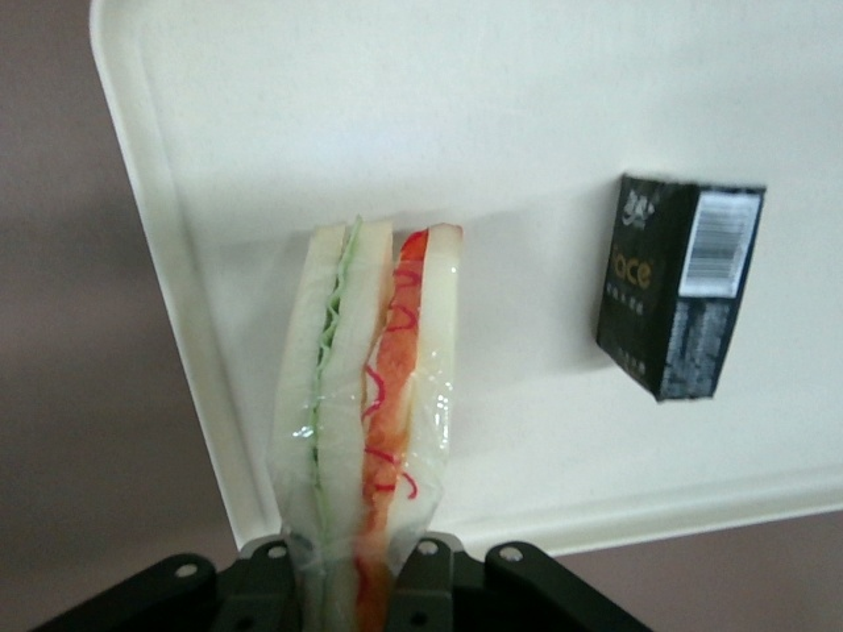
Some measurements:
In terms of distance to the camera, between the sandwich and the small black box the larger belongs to the small black box.
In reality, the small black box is 5.2 cm wide.
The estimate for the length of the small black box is 7.7 cm.
